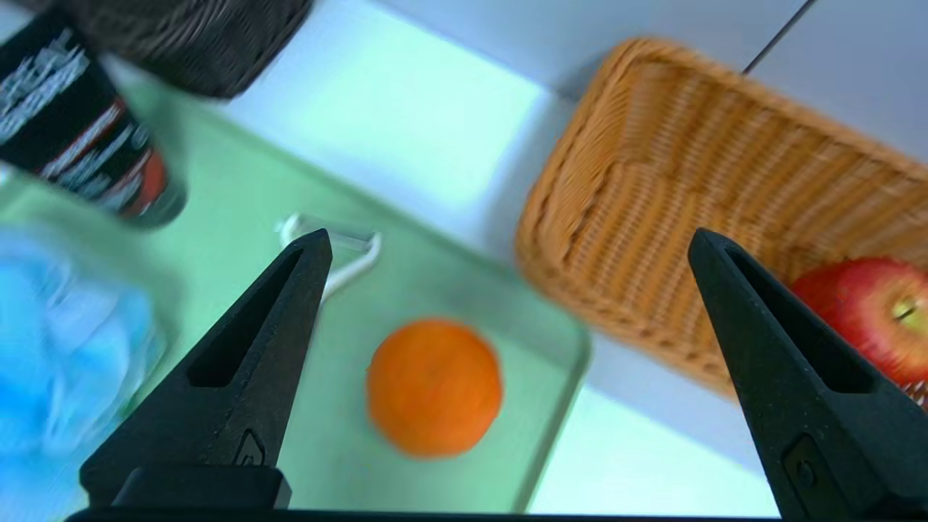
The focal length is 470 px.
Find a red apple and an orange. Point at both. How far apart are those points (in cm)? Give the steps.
Red apple: at (871, 318), depth ≈ 25.4 cm
Orange: at (433, 387), depth ≈ 22.1 cm
Difference across the image ≈ 23.8 cm
Depth difference = 25.4 - 22.1 = 3.3 cm
Total distance = √(difference across the image² + depth difference²) = √(23.8² + 3.3²) = 24.0 cm
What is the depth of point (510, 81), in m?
0.388
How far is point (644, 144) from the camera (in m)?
0.350
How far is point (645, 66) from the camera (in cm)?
30.4
